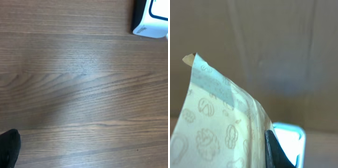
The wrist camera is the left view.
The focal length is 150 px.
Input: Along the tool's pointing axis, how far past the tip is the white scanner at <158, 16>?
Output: 290 mm.
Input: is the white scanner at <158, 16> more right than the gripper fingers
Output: Yes.
